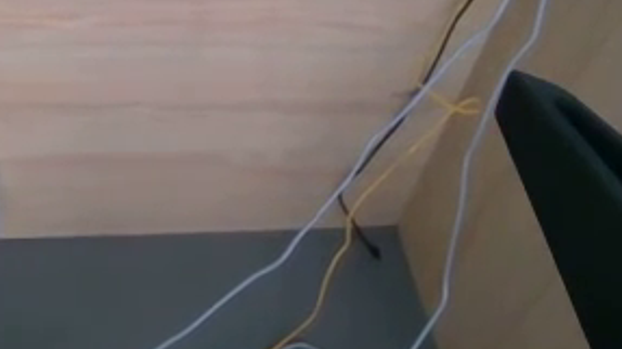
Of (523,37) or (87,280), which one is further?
(87,280)

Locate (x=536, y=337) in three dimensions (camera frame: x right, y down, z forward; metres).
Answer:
(0.276, 0.203, 0.997)

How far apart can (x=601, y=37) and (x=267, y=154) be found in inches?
19.24

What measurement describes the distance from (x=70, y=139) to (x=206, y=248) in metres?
0.333

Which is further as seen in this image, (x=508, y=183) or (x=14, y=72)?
(x=508, y=183)

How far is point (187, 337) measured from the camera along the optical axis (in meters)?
1.143

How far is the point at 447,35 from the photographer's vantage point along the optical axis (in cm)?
101.9

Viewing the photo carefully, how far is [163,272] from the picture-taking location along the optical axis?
1.195 metres

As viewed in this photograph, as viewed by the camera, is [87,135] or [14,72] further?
[87,135]

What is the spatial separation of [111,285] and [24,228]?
171mm

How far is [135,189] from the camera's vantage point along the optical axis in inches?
44.47

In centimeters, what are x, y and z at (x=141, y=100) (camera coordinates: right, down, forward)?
(-23.5, -10.1, 98.4)

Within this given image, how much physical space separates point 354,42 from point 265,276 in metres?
0.443

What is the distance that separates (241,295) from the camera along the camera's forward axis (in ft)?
3.939

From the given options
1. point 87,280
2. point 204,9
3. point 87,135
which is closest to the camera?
point 204,9

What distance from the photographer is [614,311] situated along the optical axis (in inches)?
4.44

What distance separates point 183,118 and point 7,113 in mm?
248

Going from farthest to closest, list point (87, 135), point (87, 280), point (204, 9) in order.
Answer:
point (87, 280)
point (87, 135)
point (204, 9)

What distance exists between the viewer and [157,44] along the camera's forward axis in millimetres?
913

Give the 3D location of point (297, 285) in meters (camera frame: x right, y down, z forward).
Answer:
(-0.025, 0.183, 1.232)

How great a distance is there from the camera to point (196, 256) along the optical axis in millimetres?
1223

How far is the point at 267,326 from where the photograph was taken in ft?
3.872

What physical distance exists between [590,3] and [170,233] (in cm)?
72.4
